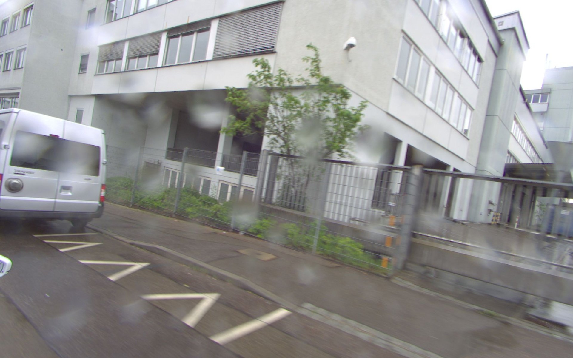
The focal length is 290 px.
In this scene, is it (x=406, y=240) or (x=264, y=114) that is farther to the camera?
(x=264, y=114)

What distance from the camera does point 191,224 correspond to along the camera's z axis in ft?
28.5

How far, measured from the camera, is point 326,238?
7.16 metres

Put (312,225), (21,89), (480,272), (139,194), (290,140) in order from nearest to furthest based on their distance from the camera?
(480,272)
(312,225)
(290,140)
(139,194)
(21,89)

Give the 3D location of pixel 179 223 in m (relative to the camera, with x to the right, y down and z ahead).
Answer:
(-3.12, 1.02, 8.50)

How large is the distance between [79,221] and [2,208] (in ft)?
4.87

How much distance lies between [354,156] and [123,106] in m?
19.6

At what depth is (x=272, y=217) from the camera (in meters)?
7.72

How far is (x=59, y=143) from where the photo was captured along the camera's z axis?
5.93 meters

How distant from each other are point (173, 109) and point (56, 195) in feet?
52.5

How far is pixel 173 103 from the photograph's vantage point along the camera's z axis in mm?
18355

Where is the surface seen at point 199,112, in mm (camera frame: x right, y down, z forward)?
(-5950, -4865, 19875)

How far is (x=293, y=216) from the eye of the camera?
319 inches

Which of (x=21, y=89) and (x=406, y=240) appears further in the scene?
(x=21, y=89)

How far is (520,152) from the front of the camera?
3280 cm

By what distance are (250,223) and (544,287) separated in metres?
6.22

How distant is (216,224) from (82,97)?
21.3 meters

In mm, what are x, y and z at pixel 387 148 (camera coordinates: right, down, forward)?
(6906, -2590, 20314)

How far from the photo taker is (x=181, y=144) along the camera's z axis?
21893 mm

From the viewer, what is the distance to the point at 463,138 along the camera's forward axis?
742 inches

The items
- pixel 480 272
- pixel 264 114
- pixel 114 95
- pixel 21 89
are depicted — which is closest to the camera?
pixel 480 272

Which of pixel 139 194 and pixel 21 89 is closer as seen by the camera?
pixel 139 194

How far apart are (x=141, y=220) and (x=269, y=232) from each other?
3942 millimetres
